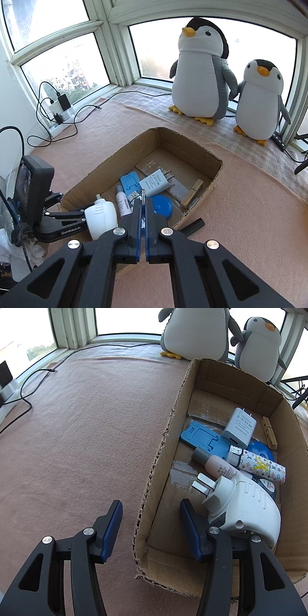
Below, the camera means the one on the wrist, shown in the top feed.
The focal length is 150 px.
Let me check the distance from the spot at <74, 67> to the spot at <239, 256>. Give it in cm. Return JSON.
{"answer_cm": 81.2}
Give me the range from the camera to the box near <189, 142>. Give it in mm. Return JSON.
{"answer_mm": 270}
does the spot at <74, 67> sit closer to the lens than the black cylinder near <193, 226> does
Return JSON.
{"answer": false}
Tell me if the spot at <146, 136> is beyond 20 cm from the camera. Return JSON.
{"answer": true}
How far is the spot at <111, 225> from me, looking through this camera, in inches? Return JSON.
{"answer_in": 7.7}
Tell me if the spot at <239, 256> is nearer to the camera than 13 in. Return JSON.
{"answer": true}
